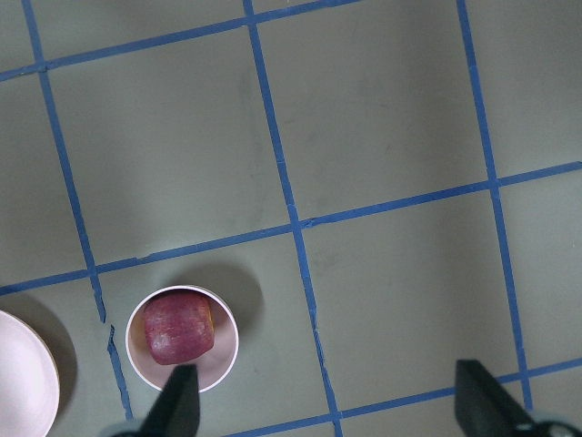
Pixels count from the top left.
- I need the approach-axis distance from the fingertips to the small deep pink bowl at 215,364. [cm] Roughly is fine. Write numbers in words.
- thirty-one centimetres
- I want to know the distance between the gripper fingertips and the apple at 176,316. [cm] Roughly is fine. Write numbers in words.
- thirty-one centimetres
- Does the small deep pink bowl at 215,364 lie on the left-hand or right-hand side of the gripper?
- left
